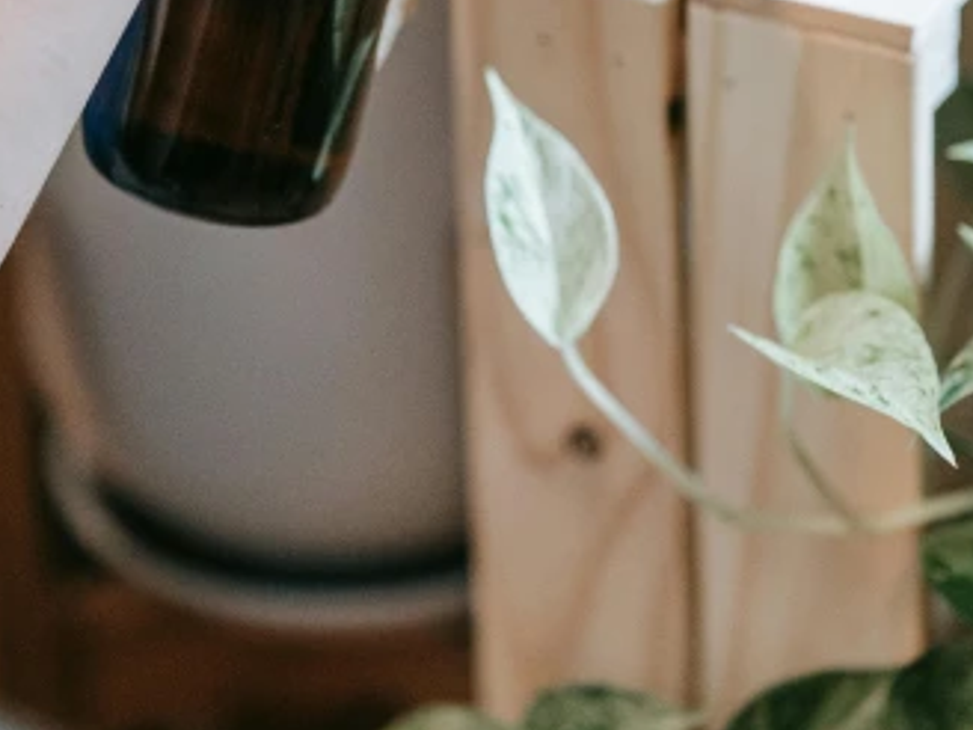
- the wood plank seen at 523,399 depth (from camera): 1.25 m
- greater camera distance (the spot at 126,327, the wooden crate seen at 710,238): the spot at 126,327
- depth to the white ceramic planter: 1.43 m
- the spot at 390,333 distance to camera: 1.42 m
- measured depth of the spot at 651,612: 1.27 m
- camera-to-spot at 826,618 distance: 1.23 m
